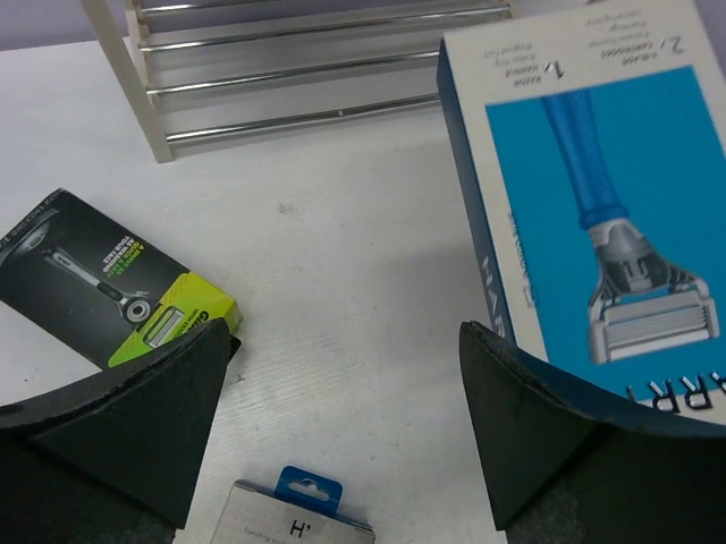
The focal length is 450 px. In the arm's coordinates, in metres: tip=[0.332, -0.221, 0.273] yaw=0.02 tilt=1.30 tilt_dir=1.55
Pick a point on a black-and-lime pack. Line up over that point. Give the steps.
Black-and-lime pack: at (79, 274)
Where the gripper would land: (312, 414)
Offset right in the picture ≈ -0.189 m
Offset up in the picture ≈ 0.092 m
Picture right, in the arm's axes = (cos(yaw), sin(yaw)) = (cos(0.02), sin(0.02)) = (1.000, 0.020)
Picture up, in the arm's axes = (-sin(yaw), cos(yaw)) = (-0.020, 1.000)
Move = offset right · picture right + offset up · picture up = -0.189 · (1.000, 0.020) + 0.092 · (-0.020, 1.000) = (-0.191, 0.088) m
New position = tip + move = (0.332, -0.221) + (-0.191, 0.088) = (0.141, -0.133) m
Distance to move = √((-0.191)² + 0.088²) = 0.210 m
Lined up before moving (within 0.02 m)? 0.210 ≥ 0.02, so no
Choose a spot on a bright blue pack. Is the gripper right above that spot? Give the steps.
Bright blue pack: at (588, 133)
Where the gripper would land: (312, 414)
Offset right in the picture ≈ 0.101 m
Offset up in the picture ≈ 0.090 m
Picture right, in the arm's axes = (cos(yaw), sin(yaw)) = (cos(0.02), sin(0.02)) = (1.000, 0.020)
Picture up, in the arm's axes = (-sin(yaw), cos(yaw)) = (-0.020, 1.000)
Move = offset right · picture right + offset up · picture up = 0.101 · (1.000, 0.020) + 0.090 · (-0.020, 1.000) = (0.099, 0.092) m
New position = tip + move = (0.332, -0.221) + (0.099, 0.092) = (0.431, -0.129) m
Distance to move = √(0.099² + 0.092²) = 0.135 m
Lined up (within 0.02 m)? 0.135 ≥ 0.02, so no
